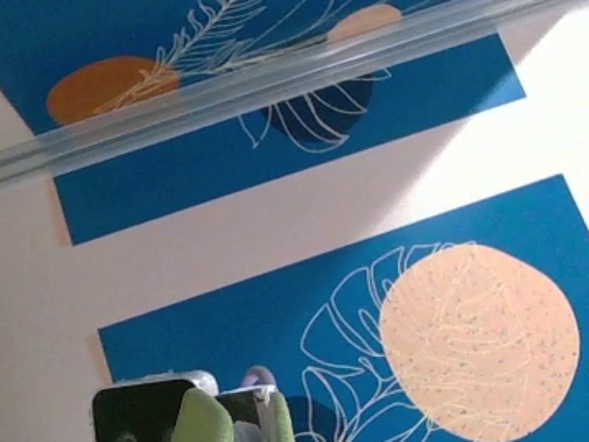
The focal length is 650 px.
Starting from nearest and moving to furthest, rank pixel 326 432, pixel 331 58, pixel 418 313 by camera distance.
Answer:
1. pixel 326 432
2. pixel 418 313
3. pixel 331 58

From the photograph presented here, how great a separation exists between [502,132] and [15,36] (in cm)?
60.5

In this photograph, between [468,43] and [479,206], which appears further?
[468,43]

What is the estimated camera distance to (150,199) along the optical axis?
0.817m

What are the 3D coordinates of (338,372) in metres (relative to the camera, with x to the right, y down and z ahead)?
(0.052, 0.182, 0.768)

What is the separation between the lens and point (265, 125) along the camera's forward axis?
86.0 cm

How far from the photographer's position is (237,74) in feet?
2.768

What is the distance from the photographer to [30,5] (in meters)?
0.597

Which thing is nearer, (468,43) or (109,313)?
(109,313)

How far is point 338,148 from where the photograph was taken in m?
0.858

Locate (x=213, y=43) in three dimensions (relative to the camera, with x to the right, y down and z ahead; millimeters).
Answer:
(-96, -205, 769)

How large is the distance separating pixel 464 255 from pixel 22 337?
1.819 feet

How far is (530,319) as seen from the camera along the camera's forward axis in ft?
2.653

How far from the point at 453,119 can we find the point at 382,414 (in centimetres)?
39.8

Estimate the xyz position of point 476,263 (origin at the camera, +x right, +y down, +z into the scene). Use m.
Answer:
(0.226, 0.055, 0.826)

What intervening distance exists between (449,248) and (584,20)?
1.282 feet

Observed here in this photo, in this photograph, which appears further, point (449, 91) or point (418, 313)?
point (449, 91)

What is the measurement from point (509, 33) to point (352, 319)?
0.457 m

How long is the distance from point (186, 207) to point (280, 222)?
12.0cm

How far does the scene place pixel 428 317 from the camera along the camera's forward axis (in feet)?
2.619

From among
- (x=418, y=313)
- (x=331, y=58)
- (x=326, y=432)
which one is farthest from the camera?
(x=331, y=58)

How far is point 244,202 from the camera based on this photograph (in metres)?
0.826

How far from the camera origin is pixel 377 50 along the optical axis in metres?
0.889
